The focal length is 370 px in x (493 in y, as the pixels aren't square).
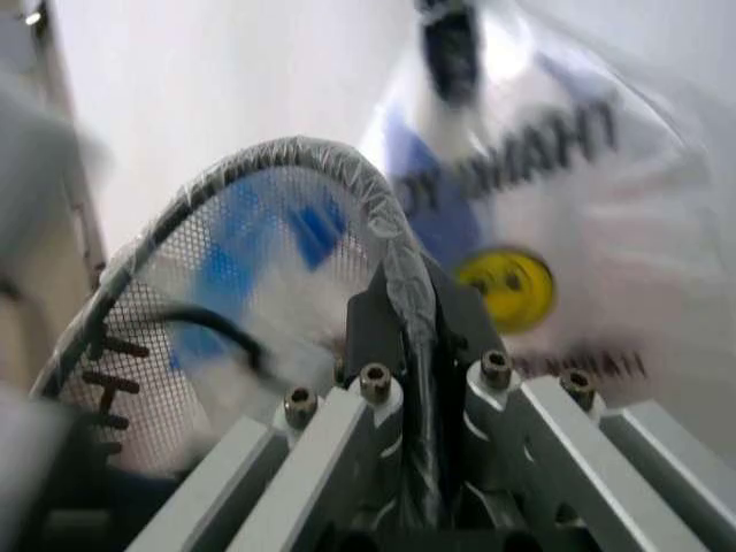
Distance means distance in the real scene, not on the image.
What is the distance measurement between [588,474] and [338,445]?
4.2cm

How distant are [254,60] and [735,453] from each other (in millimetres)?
554

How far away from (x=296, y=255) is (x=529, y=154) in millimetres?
227

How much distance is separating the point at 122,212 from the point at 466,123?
26.47 inches

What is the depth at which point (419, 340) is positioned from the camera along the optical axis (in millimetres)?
103

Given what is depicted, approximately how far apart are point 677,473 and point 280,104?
48.7cm

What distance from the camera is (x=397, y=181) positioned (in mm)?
357

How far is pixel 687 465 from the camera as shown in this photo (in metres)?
0.063

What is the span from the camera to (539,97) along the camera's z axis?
300mm

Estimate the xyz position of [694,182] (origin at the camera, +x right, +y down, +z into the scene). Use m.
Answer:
(0.215, -0.047, 0.240)

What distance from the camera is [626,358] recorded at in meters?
0.284

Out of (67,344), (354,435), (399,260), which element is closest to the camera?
(354,435)

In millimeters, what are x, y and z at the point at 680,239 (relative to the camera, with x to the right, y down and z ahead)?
(214, -20, 250)

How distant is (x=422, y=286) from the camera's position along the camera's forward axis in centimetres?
11.0

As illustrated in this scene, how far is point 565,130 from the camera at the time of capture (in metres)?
0.290

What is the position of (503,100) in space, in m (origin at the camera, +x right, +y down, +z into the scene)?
(0.119, -0.115, 0.320)

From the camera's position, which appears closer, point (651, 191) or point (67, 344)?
point (67, 344)

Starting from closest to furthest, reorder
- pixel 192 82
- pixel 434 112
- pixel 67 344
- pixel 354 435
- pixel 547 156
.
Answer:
pixel 354 435 < pixel 67 344 < pixel 547 156 < pixel 434 112 < pixel 192 82

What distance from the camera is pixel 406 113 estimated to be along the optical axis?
1.192 feet

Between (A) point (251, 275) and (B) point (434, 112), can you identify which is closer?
(A) point (251, 275)

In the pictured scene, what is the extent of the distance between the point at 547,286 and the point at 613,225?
0.060 metres

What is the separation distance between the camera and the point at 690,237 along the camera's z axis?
0.246 m

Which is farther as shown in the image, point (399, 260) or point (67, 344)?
point (67, 344)
